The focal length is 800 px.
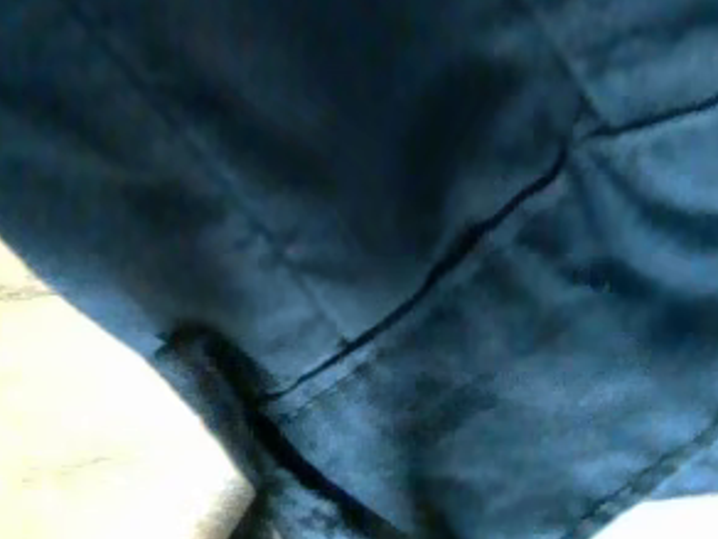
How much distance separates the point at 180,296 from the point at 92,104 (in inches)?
0.93

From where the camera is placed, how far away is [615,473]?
111mm

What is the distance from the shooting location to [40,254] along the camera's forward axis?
88 mm

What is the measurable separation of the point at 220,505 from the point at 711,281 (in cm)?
8.6

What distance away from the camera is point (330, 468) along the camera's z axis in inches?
4.03

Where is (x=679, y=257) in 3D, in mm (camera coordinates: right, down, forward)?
(36, -1, 92)

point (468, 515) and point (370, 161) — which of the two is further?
point (468, 515)

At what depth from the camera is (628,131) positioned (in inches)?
3.23

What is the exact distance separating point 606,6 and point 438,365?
0.044 meters

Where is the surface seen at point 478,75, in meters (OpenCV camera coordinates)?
(0.012, -0.019, 0.079)

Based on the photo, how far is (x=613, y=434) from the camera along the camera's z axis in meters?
0.106

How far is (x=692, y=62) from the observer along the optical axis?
0.078 m

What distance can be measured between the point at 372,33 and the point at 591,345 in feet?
0.151

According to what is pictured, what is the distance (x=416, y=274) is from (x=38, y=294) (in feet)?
0.169

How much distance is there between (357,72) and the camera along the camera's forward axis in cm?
7.8

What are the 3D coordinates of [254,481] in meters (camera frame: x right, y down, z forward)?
(-0.013, 0.027, 0.103)

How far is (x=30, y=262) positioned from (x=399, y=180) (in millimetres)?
43

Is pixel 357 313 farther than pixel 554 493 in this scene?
No

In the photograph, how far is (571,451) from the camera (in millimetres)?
107

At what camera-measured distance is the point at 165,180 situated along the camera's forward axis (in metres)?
0.081

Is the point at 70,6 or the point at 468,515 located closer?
the point at 70,6
